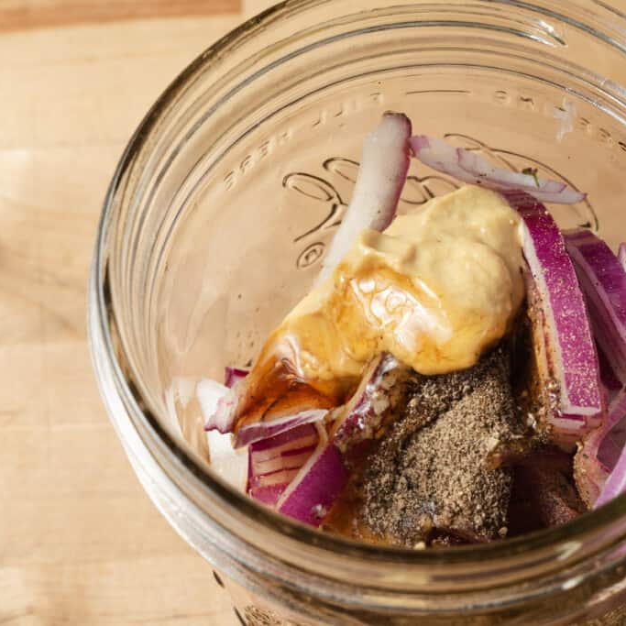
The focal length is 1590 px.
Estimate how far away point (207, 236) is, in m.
0.257
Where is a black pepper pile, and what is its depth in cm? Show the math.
Location: (446, 460)
Edges: (399, 544), (504, 349)
Size in the image = √((504 - 399)² + (544 - 349)²) = 221 px
Physical size ≈ 3.1 cm
Depth = focal length × physical size / size in the image = 1590 × 3.1 / 221 = 22.3 cm
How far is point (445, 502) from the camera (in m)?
0.220
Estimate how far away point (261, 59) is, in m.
0.242
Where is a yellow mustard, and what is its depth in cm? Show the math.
Location: (416, 292)
Edges: (298, 358), (520, 233)
Size in the image = √((520 - 298)² + (358 - 233)²) = 255 px
Physical size ≈ 3.6 cm
Depth = focal length × physical size / size in the image = 1590 × 3.6 / 255 = 22.4 cm
